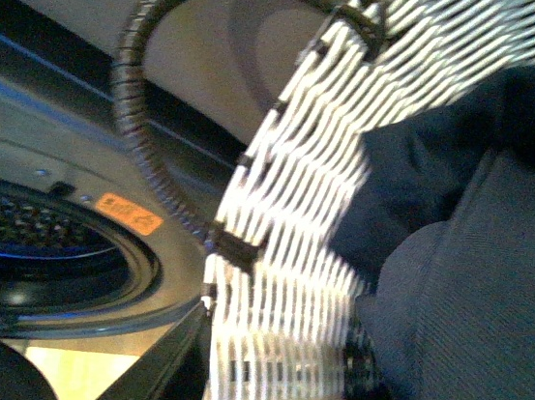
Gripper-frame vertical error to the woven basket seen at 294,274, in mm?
74 down
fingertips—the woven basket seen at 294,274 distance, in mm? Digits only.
131
